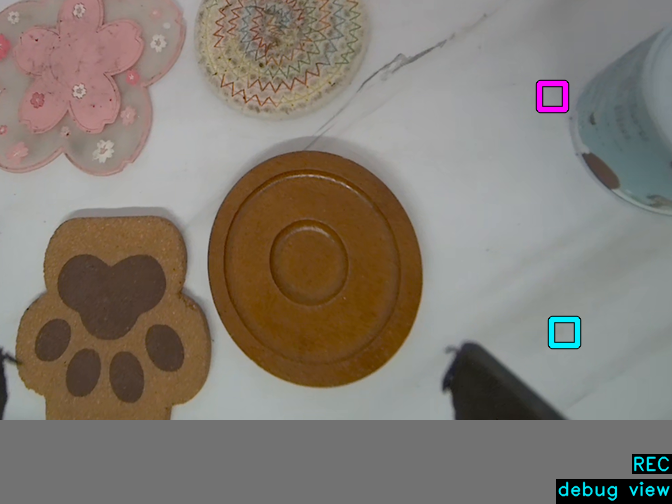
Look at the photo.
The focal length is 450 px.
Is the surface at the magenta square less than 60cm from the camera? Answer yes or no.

Yes.

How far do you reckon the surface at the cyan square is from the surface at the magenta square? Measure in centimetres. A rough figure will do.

11cm.

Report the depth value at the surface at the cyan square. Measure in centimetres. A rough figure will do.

26cm.

